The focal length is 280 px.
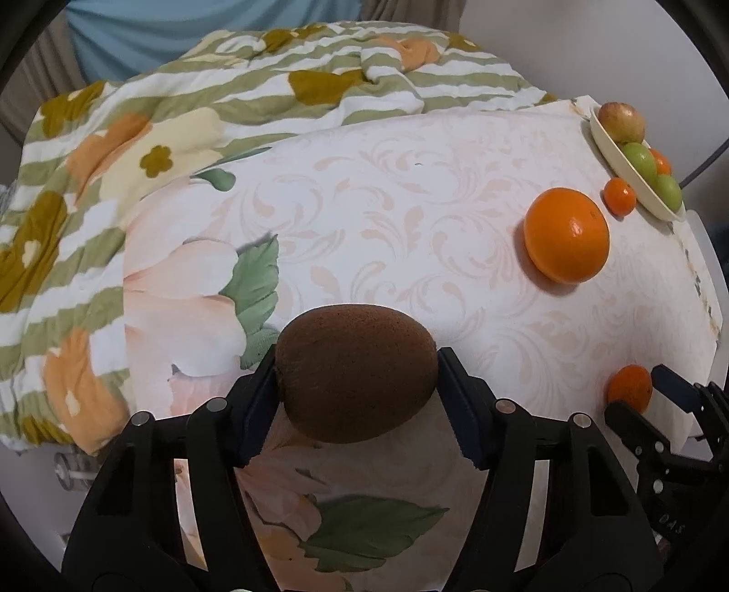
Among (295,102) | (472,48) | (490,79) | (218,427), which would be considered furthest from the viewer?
(472,48)

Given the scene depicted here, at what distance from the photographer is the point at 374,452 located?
0.108m

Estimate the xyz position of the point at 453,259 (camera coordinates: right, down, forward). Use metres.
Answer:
(0.049, -0.010, 0.148)

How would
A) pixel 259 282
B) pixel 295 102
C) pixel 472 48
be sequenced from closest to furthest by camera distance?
pixel 259 282 < pixel 295 102 < pixel 472 48

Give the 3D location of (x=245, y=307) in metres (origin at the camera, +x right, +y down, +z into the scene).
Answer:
(-0.058, 0.014, 0.130)

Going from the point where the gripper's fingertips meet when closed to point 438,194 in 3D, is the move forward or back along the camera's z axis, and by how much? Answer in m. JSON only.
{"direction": "forward", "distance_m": 0.036}

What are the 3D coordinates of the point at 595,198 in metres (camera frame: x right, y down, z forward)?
(0.215, -0.074, 0.187)

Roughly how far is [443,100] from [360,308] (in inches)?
24.80

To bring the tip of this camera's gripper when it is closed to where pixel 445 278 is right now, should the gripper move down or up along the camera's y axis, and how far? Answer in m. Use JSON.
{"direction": "up", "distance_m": 0.035}

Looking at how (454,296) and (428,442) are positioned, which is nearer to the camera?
(428,442)

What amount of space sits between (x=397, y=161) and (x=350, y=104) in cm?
33.8

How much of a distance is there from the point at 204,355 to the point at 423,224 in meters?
0.137

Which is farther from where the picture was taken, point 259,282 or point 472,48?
point 472,48

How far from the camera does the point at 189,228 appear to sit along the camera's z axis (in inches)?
5.76

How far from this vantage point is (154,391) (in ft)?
0.348

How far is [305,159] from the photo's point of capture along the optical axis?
17.2 cm

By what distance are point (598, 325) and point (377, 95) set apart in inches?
18.73

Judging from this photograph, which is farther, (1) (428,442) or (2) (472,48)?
(2) (472,48)

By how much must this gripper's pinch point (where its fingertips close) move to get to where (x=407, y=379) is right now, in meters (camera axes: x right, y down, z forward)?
(0.014, -0.002, -0.043)

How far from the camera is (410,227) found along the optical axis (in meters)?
0.155

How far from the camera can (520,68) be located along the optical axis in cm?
75.1

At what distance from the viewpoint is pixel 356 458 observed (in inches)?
4.17

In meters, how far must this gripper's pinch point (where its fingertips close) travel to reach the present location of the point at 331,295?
0.031

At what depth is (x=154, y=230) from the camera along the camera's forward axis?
0.144m

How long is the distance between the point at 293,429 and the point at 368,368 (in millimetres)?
58

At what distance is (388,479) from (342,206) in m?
0.145

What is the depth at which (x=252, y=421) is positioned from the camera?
0.226 feet
